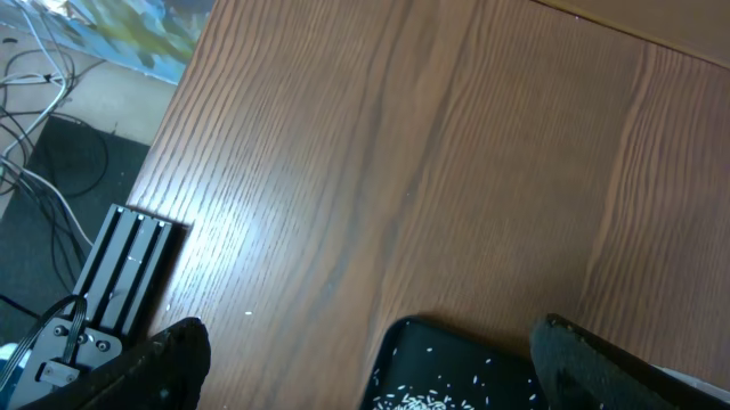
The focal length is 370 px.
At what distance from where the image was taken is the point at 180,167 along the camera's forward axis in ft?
1.195

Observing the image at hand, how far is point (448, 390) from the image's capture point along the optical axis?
34.3cm

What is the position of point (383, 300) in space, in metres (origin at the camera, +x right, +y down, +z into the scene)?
(0.015, 0.090, 0.355)

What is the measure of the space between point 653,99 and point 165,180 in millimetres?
512

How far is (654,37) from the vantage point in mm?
400

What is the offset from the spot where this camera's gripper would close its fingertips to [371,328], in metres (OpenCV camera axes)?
(0.004, 0.083, 0.256)

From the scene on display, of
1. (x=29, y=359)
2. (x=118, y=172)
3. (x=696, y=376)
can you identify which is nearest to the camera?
(x=29, y=359)

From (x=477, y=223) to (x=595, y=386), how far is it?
1.013ft

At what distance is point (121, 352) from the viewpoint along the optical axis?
31.8 centimetres

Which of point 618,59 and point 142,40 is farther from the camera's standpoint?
point 142,40

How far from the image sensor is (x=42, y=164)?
109.3 centimetres

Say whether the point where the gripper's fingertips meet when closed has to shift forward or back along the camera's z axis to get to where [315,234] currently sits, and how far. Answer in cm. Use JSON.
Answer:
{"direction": "forward", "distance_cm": 26.6}

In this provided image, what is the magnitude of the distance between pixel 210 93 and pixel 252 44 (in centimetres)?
6.8

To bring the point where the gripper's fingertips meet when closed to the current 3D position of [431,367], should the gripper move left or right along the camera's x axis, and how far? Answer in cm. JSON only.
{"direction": "right", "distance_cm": 6.0}

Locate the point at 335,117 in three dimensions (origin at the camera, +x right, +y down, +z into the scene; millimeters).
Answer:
(-33, -90, 377)

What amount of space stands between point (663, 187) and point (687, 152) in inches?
1.91

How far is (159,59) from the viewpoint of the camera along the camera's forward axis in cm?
100.6

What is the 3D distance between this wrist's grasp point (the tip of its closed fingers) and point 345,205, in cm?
27.3

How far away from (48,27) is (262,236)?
3.846 ft

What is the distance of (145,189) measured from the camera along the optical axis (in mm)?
359

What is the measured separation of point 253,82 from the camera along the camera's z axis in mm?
378

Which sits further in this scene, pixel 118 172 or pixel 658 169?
pixel 118 172

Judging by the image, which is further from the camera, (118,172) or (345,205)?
(118,172)

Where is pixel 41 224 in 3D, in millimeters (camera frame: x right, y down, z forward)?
(-955, 55, 1071)

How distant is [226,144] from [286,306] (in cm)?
17.2

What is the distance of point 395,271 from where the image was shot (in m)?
0.359

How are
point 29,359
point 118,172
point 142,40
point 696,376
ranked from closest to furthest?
point 29,359 < point 696,376 < point 142,40 < point 118,172
